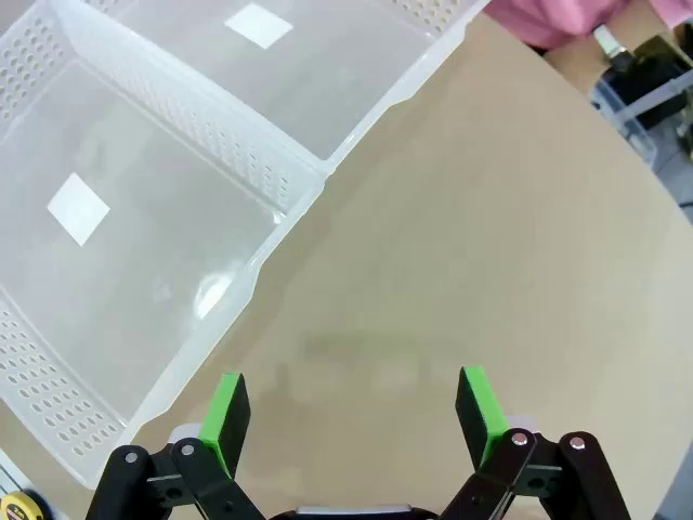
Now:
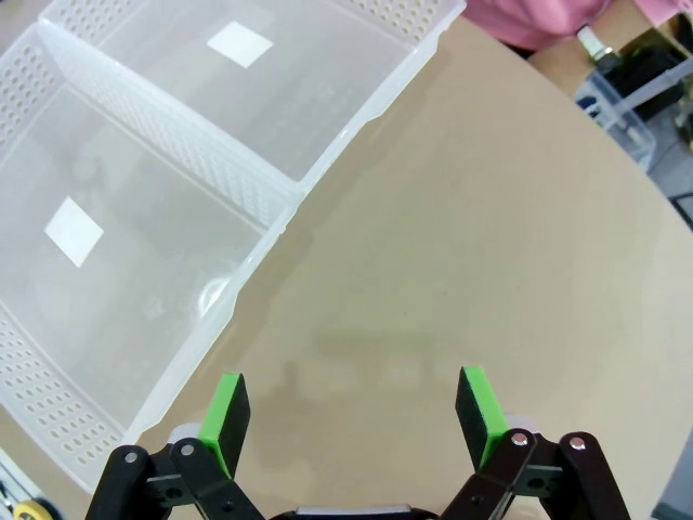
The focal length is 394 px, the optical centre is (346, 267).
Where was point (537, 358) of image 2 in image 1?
[551, 355]
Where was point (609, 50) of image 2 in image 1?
[624, 49]
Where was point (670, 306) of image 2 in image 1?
[678, 308]
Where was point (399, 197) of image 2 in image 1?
[418, 186]
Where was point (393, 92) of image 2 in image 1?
[421, 77]
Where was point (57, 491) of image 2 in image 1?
[47, 483]
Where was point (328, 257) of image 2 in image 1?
[346, 244]
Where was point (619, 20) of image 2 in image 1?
[634, 24]
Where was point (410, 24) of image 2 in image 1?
[433, 15]
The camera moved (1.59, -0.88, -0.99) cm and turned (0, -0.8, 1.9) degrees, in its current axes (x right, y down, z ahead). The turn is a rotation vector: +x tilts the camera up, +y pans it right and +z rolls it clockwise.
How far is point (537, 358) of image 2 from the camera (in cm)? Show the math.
Same point in image 1: (551, 355)
Lens distortion: too large to triangulate
Estimated depth ~ 29.2 cm
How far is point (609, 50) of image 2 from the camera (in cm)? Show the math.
Same point in image 1: (624, 49)
Lens distortion: too large to triangulate
Estimated depth ~ 35.6 cm
